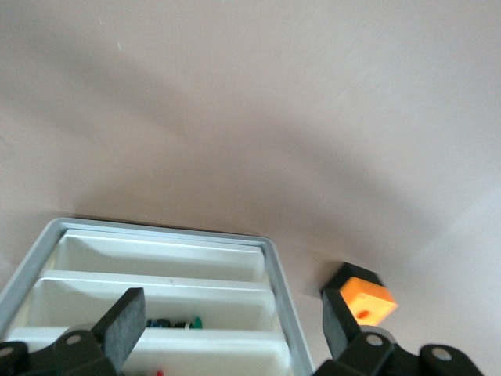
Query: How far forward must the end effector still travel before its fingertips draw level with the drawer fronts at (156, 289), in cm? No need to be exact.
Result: 17
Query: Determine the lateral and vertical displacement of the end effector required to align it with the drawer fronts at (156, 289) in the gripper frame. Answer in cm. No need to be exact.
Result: 10 to the left, 6 down
